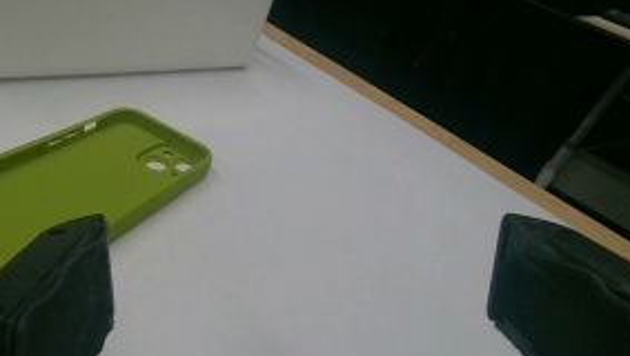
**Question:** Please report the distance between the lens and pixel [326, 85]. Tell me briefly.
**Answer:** It's roughly 50.7 cm from the lens.

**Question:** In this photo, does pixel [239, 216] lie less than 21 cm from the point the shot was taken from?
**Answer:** no

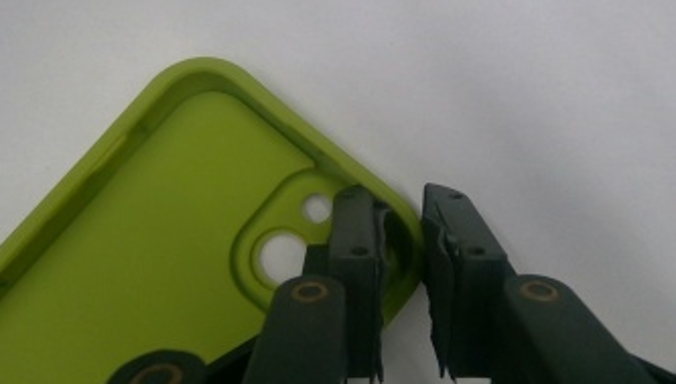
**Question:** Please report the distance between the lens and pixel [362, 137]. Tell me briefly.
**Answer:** It's roughly 11.5 cm from the lens.

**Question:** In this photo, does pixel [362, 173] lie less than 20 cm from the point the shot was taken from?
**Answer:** yes

